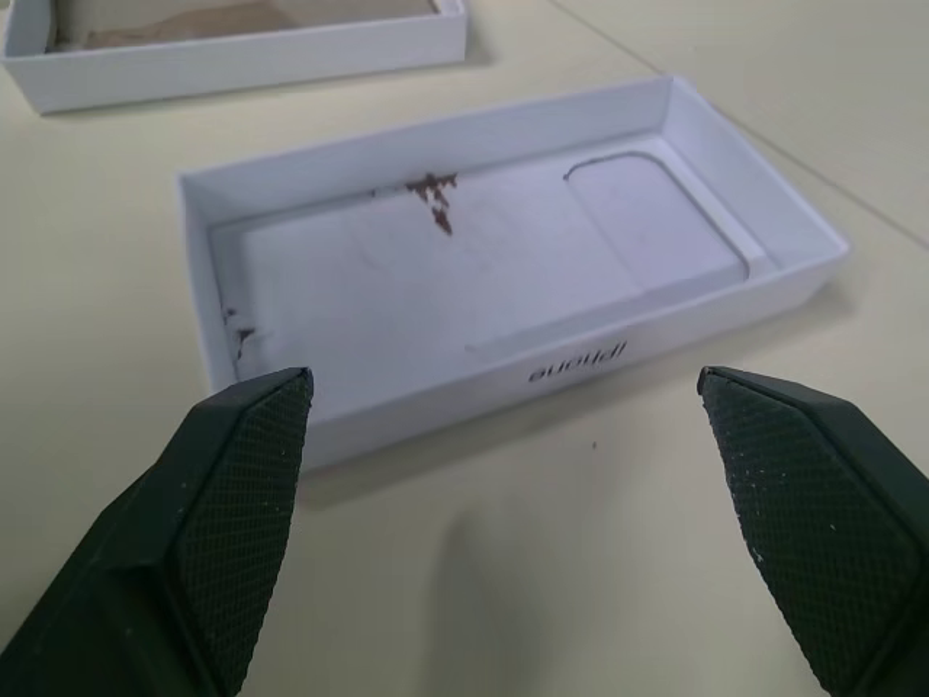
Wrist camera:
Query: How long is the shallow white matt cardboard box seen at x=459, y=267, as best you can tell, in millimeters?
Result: 216 millimeters
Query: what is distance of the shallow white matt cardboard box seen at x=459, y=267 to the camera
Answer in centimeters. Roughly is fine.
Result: 22 centimeters
